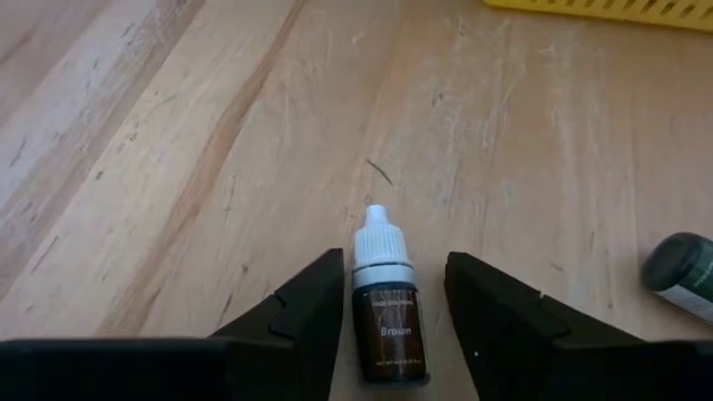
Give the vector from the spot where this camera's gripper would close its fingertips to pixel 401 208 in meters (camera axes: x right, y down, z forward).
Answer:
(0.003, -0.017, 0.006)

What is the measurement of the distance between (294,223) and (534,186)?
8.0 centimetres

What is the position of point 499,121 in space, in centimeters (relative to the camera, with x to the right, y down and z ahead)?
(5.0, -2.9, 12.7)

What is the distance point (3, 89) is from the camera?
0.124m

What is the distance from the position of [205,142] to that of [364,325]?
80mm

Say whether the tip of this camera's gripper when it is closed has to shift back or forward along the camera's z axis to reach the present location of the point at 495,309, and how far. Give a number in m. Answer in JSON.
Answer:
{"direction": "back", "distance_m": 0.035}

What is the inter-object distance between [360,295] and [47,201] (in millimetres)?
104

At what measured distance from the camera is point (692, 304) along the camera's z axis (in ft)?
0.322

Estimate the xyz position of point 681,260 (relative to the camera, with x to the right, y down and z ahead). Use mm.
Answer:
(88, 16, 96)

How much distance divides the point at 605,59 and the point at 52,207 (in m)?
0.201

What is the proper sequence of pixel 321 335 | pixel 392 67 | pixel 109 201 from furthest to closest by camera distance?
pixel 392 67 > pixel 109 201 > pixel 321 335

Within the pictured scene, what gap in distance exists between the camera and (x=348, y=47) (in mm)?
135

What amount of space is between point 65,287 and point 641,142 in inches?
7.62

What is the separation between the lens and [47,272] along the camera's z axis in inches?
4.18

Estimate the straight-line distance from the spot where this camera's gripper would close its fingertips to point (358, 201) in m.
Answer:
0.023

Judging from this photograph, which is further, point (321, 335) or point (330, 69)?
point (330, 69)

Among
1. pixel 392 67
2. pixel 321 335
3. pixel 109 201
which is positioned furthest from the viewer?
pixel 392 67

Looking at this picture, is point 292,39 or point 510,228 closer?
point 510,228

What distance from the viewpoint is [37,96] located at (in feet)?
0.407

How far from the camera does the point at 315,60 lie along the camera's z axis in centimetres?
13.3

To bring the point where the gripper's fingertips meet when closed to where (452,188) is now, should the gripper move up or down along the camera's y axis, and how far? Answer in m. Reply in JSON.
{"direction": "up", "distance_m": 0.023}

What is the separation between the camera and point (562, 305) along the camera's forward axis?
2.71 inches

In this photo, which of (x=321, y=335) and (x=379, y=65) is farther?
(x=379, y=65)

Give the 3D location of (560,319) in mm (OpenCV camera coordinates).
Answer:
(36, 21, 64)

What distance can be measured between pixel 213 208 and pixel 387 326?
0.065 m

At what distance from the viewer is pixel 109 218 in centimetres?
11.1

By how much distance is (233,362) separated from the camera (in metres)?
0.036
